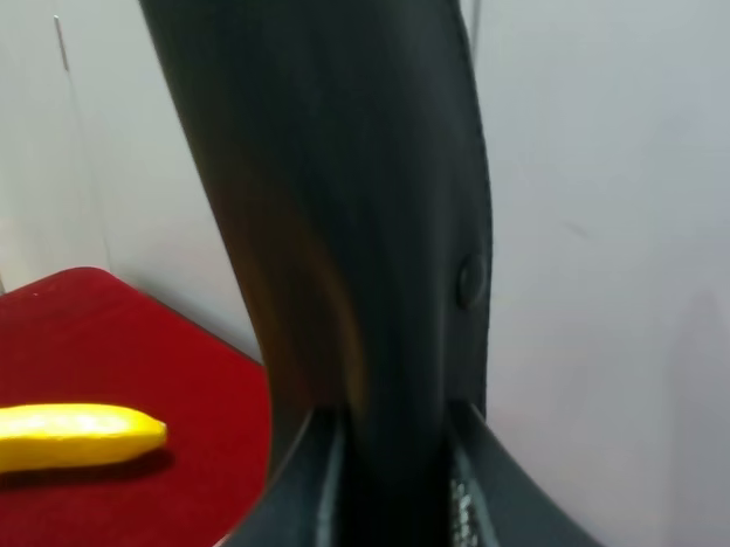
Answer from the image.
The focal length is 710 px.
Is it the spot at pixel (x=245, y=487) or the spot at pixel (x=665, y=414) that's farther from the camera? spot at pixel (x=245, y=487)
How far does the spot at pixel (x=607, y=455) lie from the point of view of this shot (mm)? 389
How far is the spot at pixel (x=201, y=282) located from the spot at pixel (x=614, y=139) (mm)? 381
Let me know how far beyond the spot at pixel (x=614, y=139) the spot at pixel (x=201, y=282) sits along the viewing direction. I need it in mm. 280
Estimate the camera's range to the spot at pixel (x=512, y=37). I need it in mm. 340
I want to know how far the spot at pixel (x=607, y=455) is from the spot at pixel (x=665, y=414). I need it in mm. 46
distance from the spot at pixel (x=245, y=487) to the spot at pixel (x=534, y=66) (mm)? 296
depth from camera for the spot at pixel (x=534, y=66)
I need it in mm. 337
